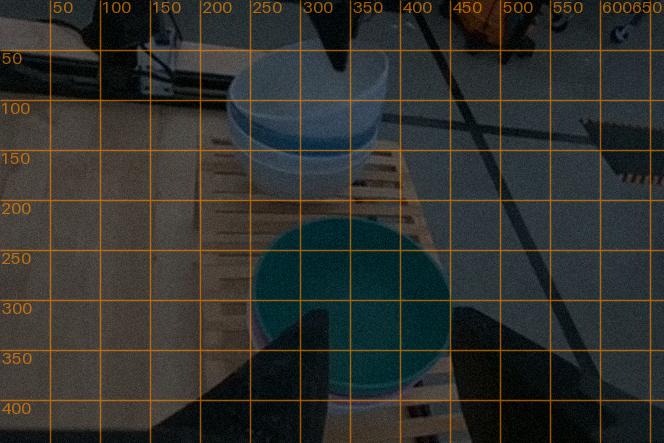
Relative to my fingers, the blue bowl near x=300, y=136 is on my left.
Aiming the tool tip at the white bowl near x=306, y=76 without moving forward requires 1.8 inches to the left and 1.4 inches up.
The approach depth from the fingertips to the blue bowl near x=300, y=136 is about 13.8 inches.
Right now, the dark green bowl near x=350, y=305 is 11.7 inches from the gripper tips.
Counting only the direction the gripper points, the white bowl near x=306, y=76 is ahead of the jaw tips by 17.4 inches.
